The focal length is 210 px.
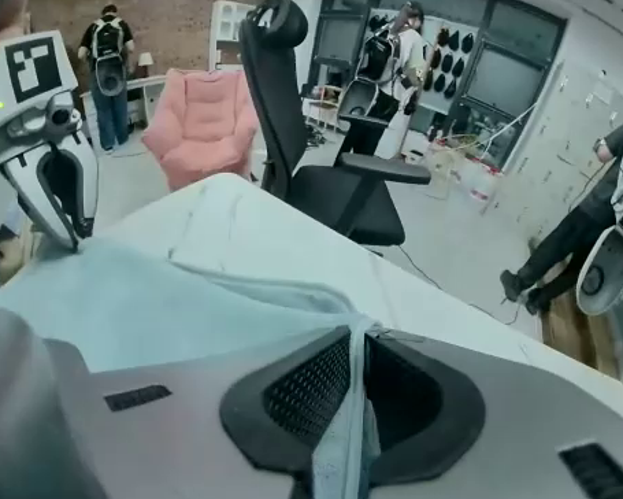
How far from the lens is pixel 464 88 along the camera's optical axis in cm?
163.2

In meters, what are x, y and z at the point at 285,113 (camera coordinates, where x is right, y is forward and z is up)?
(-0.097, 0.576, 0.419)

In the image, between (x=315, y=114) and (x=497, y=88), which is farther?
(x=315, y=114)

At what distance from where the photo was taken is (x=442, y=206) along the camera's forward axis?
1.73 meters

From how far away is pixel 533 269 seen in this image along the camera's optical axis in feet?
2.93

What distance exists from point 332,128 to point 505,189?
2.54 metres

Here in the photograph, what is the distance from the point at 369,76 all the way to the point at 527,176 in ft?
5.88

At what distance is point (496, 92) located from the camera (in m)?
1.40

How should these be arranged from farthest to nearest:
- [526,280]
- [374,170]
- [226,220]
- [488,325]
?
[526,280], [374,170], [226,220], [488,325]

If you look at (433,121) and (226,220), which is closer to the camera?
(226,220)

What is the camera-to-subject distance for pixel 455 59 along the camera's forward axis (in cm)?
152.3

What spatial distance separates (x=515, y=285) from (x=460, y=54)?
9.002ft

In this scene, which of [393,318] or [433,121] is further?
[433,121]

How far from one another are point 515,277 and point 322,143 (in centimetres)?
258.0

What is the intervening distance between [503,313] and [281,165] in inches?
59.18

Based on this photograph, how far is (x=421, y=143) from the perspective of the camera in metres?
2.10

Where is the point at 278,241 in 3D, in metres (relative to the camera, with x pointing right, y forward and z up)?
(-0.034, 0.218, 0.008)

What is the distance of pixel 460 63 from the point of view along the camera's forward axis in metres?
1.51

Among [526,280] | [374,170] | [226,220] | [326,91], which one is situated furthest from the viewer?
[326,91]

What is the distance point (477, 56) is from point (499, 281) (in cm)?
262.0

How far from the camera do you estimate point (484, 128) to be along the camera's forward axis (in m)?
1.70

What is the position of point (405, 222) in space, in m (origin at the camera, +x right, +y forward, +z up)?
(0.736, 1.495, 0.204)

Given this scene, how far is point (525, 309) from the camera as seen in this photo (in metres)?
0.95
